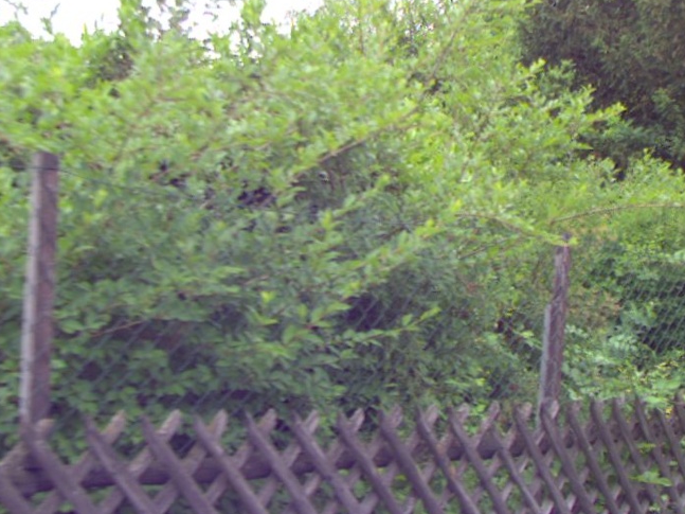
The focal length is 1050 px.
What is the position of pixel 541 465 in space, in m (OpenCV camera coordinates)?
(0.91, 0.94, 4.96)

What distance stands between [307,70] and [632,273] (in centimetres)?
440

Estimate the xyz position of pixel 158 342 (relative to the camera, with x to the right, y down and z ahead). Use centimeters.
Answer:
(-65, 29, 360)

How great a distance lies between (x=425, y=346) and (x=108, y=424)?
7.35 ft

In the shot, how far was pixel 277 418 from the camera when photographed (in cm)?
385

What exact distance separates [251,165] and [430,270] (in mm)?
1411

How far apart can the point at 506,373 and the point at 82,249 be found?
276 cm

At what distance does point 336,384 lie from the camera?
476 cm

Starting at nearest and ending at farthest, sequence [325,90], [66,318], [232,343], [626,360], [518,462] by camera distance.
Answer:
1. [66,318]
2. [232,343]
3. [325,90]
4. [518,462]
5. [626,360]

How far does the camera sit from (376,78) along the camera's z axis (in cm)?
357

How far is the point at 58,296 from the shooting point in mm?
3332

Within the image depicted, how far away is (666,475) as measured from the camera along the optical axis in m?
5.00

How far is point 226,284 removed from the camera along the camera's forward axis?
347 centimetres

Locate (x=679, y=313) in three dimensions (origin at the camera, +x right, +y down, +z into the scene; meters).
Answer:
(2.11, 0.36, 6.97)

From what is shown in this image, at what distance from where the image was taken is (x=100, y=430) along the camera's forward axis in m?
3.22

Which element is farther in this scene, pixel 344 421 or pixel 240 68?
pixel 344 421

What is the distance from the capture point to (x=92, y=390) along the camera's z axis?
11.0 feet

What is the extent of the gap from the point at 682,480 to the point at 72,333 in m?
3.36

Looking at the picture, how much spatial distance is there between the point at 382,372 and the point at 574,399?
1236 mm

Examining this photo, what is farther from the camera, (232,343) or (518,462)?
(518,462)

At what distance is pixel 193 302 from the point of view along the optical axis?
3.57 metres

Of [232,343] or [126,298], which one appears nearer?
[126,298]

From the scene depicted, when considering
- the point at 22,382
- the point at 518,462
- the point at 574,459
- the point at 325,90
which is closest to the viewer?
the point at 22,382
